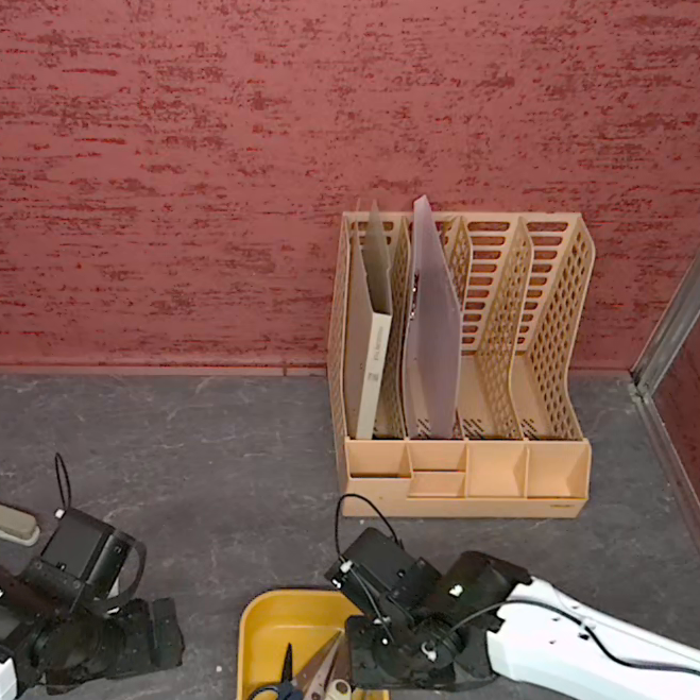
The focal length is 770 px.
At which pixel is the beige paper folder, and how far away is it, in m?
(370, 306), 0.877 m
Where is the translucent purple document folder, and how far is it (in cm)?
(433, 395), 119.1 cm
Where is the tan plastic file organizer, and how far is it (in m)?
(464, 346), 1.237 m
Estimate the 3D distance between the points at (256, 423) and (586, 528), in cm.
49.1
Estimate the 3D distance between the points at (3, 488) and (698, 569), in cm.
95.2
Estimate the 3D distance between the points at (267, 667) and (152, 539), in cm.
24.2
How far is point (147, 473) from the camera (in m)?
1.111
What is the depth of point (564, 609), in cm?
54.0
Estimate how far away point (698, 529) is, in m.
1.110
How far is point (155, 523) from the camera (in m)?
1.058
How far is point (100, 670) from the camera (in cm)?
69.5
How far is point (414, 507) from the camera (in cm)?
103.6
